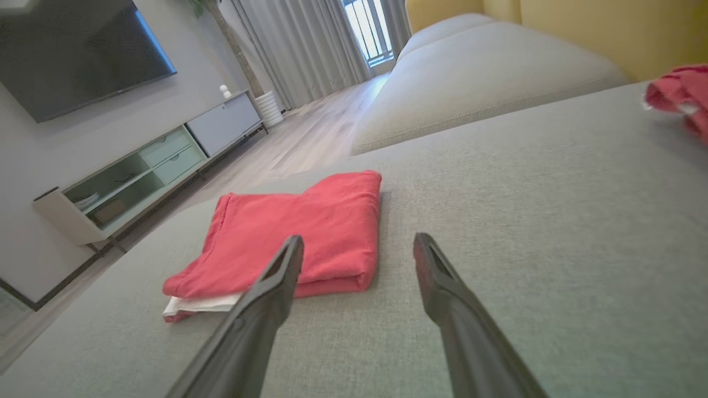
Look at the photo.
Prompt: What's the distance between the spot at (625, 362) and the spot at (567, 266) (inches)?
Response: around 2in

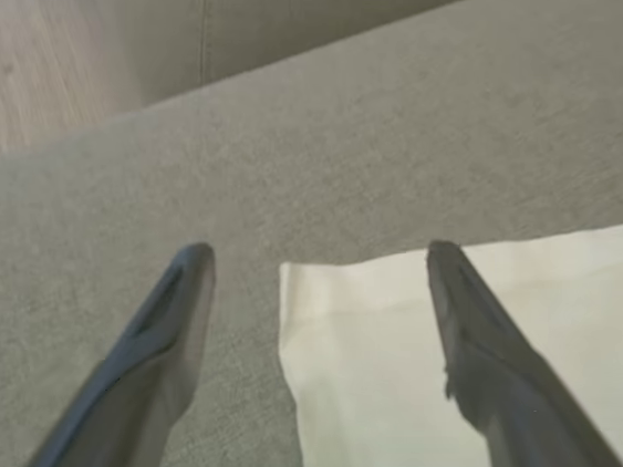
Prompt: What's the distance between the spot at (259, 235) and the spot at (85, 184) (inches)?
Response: around 3in

